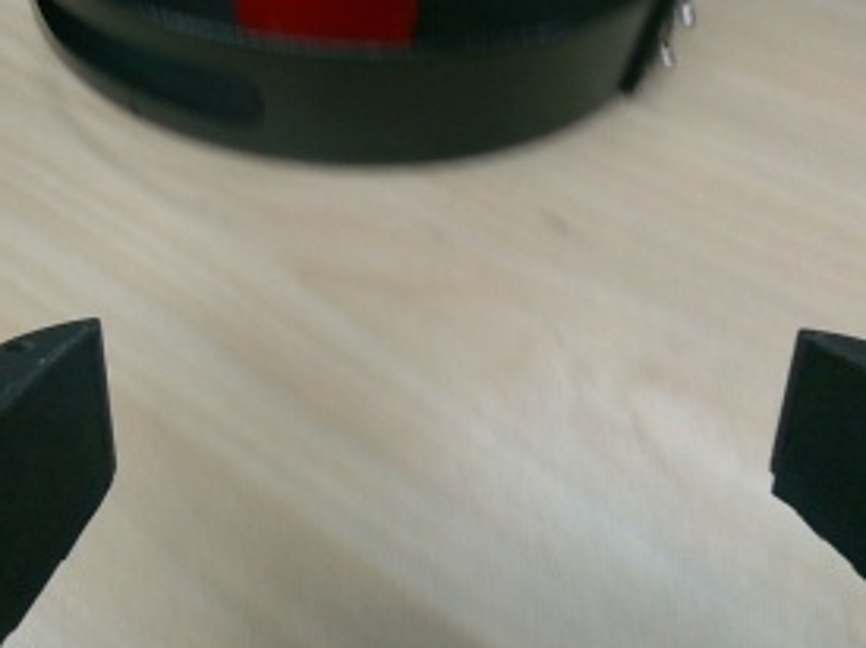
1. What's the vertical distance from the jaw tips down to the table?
The drop is 0.051 m.
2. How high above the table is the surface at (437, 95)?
It's 0.027 m up.
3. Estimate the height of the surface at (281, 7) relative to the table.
It's 0.026 m up.
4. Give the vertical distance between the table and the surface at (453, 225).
Its height is 0.000 m.
